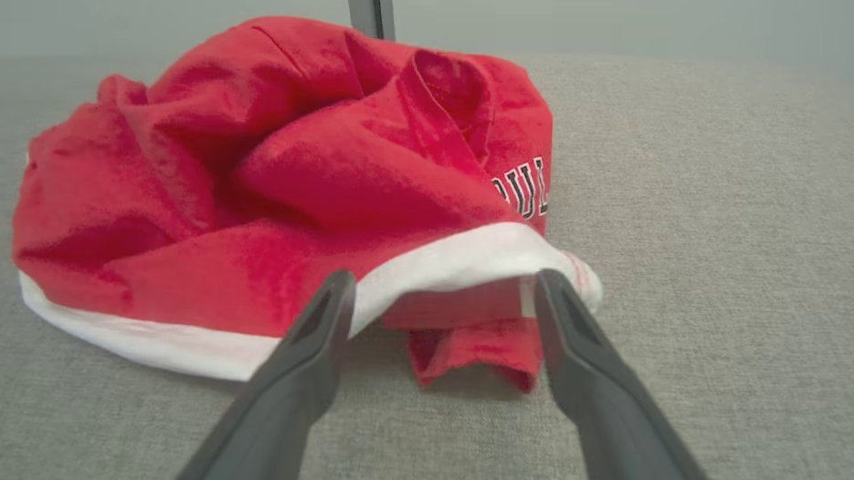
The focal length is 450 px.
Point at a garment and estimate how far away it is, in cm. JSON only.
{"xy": [310, 171], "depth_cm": 15.0}
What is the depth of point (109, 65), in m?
0.37
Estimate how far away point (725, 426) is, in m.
0.15
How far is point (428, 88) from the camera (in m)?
0.17
